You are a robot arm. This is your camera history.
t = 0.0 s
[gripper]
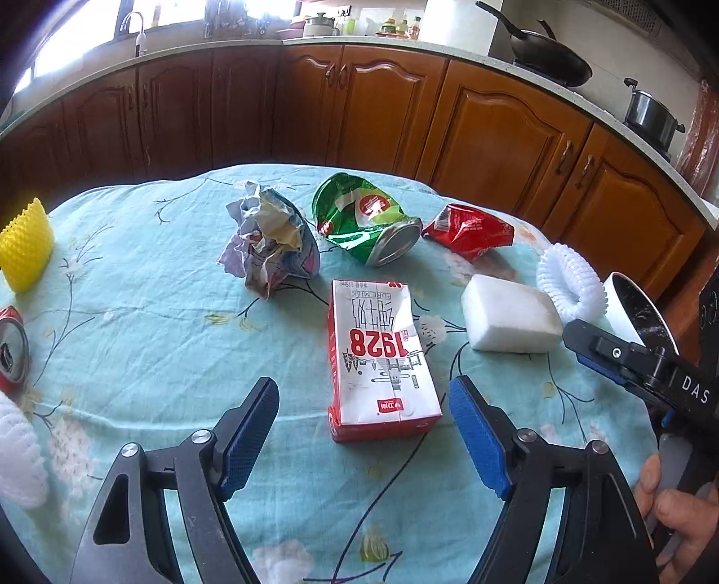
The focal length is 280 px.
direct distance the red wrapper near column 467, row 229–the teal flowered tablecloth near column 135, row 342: 29.7 centimetres
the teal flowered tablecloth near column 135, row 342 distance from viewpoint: 15.2 centimetres
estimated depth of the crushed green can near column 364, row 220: 23.1 centimetres
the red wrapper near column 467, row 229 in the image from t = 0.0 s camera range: 24.8 centimetres
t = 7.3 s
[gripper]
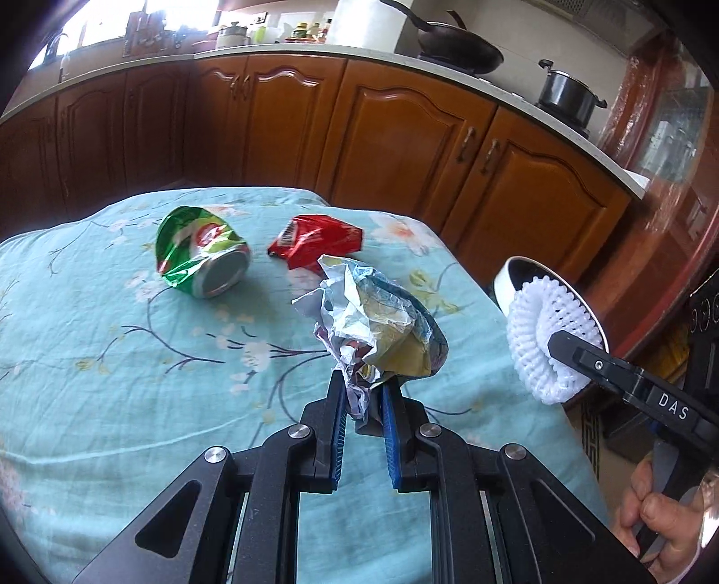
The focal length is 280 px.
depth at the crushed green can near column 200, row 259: 19.0 centimetres
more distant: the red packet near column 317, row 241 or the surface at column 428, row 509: The red packet near column 317, row 241
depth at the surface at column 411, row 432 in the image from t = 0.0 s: 14.3 centimetres
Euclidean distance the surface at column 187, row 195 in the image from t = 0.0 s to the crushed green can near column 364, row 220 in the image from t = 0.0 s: 23.2 centimetres
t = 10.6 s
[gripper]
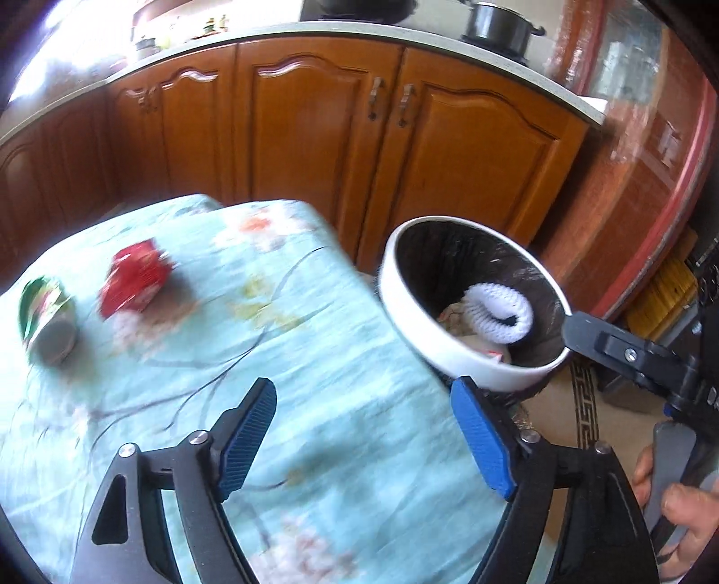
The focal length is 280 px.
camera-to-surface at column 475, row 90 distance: 42.9 centimetres
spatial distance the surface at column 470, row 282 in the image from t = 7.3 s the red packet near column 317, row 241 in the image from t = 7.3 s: 18.9 centimetres
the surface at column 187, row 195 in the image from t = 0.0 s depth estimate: 27.9 centimetres
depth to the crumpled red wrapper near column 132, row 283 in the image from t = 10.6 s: 15.9 centimetres
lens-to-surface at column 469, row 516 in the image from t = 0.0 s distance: 11.9 centimetres
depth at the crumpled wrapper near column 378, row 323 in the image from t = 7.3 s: 9.4 centimetres
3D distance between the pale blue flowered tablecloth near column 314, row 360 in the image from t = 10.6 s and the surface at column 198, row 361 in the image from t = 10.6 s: 7.9 centimetres
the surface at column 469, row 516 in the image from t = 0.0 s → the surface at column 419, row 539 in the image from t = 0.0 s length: 3.3 centimetres
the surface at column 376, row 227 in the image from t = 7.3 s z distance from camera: 35.4 centimetres
